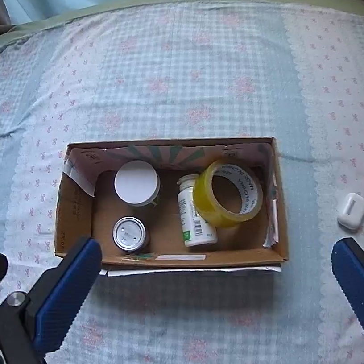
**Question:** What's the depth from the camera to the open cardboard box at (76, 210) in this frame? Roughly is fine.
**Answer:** 405 mm

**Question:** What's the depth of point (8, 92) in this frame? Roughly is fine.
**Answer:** 598 mm

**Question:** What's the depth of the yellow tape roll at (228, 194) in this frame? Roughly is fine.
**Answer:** 421 mm

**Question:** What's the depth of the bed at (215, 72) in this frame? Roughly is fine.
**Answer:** 497 mm

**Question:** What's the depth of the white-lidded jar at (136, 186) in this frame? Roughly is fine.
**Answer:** 399 mm

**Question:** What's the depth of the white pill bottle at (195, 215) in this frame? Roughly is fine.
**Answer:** 382 mm

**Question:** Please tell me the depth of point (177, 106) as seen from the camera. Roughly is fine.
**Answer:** 487 mm

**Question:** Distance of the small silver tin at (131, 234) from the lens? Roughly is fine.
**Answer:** 389 mm

